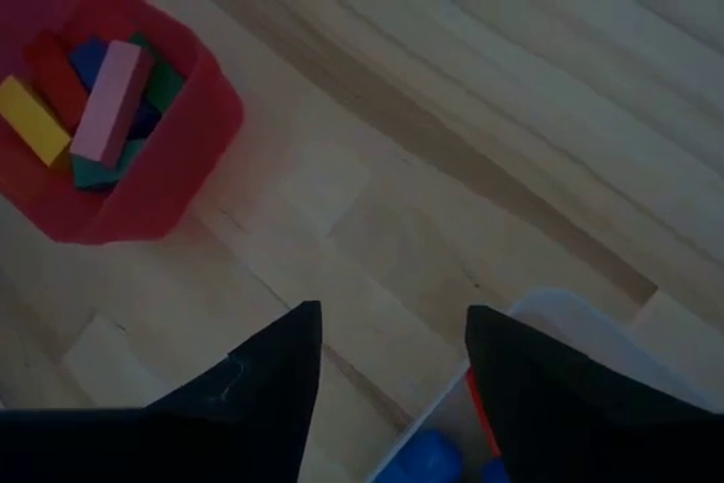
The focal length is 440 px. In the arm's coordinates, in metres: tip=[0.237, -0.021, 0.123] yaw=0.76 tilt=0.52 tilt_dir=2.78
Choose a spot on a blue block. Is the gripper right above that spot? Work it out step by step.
Blue block: pixel (87, 55)
Where the gripper would land: (436, 302)
Gap right in the image: about -0.223 m
Gap up in the image: about 0.161 m
Image right, in the arm's axes = (cos(yaw), sin(yaw)) = (cos(0.76), sin(0.76)) = (0.725, 0.689)
Image up, in the arm's axes = (-sin(yaw), cos(yaw)) = (-0.689, 0.725)
Move = gap right * image right + gap up * image up = -0.223 * (0.725, 0.689) + 0.161 * (-0.689, 0.725) = (-0.273, -0.037) m
Goal = tip + move = (0.237, -0.021) + (-0.273, -0.037) = (-0.036, -0.058) m
Distance to move = sqrt((-0.273)^2 + (-0.037)^2) = 0.275 m
Lined up (within 0.02 m)? 0.275 >= 0.02, so no
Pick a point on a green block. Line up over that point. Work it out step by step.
Green block: pixel (164, 85)
Where the gripper would land: (436, 302)
Gap right in the image: about -0.165 m
Gap up in the image: about 0.135 m
Image right, in the arm's axes = (cos(yaw), sin(yaw)) = (cos(0.76), sin(0.76)) = (0.725, 0.689)
Image up, in the arm's axes = (-sin(yaw), cos(yaw)) = (-0.689, 0.725)
Move = gap right * image right + gap up * image up = -0.165 * (0.725, 0.689) + 0.135 * (-0.689, 0.725) = (-0.213, -0.016) m
Goal = tip + move = (0.237, -0.021) + (-0.213, -0.016) = (0.024, -0.037) m
Distance to move = sqrt((-0.213)^2 + (-0.016)^2) = 0.214 m
Lined up before the move (within 0.02 m)? 0.214 >= 0.02, so no
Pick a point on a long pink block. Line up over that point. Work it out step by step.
Long pink block: pixel (126, 67)
Where the gripper would land: (436, 302)
Gap right in the image: about -0.180 m
Gap up in the image: about 0.140 m
Image right, in the arm's axes = (cos(yaw), sin(yaw)) = (cos(0.76), sin(0.76)) = (0.725, 0.689)
Image up, in the arm's axes = (-sin(yaw), cos(yaw)) = (-0.689, 0.725)
Move = gap right * image right + gap up * image up = -0.180 * (0.725, 0.689) + 0.140 * (-0.689, 0.725) = (-0.227, -0.023) m
Goal = tip + move = (0.237, -0.021) + (-0.227, -0.023) = (0.010, -0.044) m
Distance to move = sqrt((-0.227)^2 + (-0.023)^2) = 0.228 m
Lined up before the move (within 0.02 m)? 0.228 >= 0.02, so no
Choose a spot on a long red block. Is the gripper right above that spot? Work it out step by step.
Long red block: pixel (56, 85)
Where the gripper would land: (436, 302)
Gap right in the image: about -0.247 m
Gap up in the image: about 0.144 m
Image right, in the arm's axes = (cos(yaw), sin(yaw)) = (cos(0.76), sin(0.76)) = (0.725, 0.689)
Image up, in the arm's axes = (-sin(yaw), cos(yaw)) = (-0.689, 0.725)
Move = gap right * image right + gap up * image up = -0.247 * (0.725, 0.689) + 0.144 * (-0.689, 0.725) = (-0.278, -0.066) m
Goal = tip + move = (0.237, -0.021) + (-0.278, -0.066) = (-0.041, -0.087) m
Distance to move = sqrt((-0.278)^2 + (-0.066)^2) = 0.286 m
Lined up (within 0.02 m)? 0.286 >= 0.02, so no
